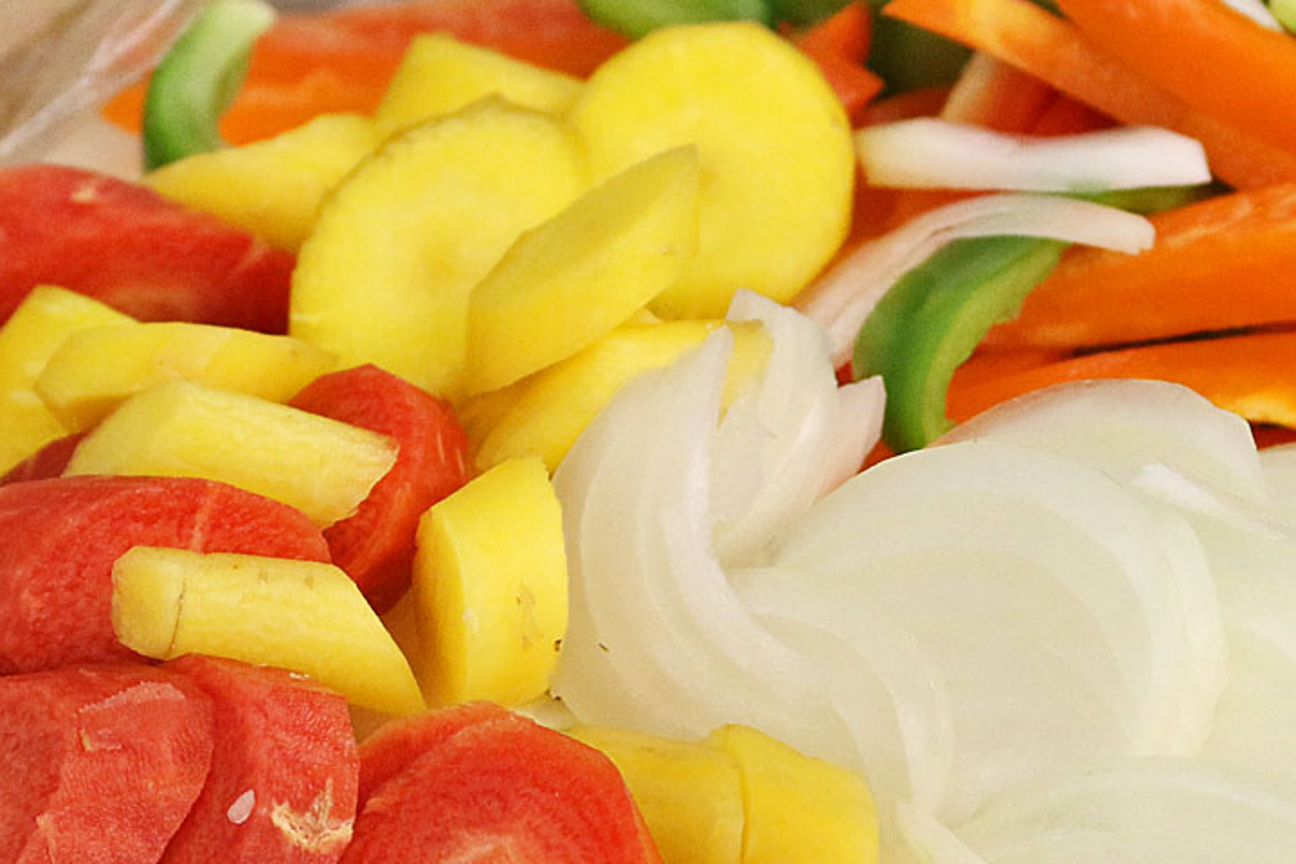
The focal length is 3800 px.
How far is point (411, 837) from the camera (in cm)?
46.0
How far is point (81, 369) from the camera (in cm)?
54.1
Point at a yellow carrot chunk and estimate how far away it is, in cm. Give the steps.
Location: (261, 621)
Edges: (114, 576), (413, 670)
Size in pixels = √((413 - 114)² + (670 - 576)²) = 313 px
Physical size ≈ 4.0 cm
Depth = focal length × physical size / size in pixels = 3800 × 4.0 / 313 = 48.6 cm
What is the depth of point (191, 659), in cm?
47.4
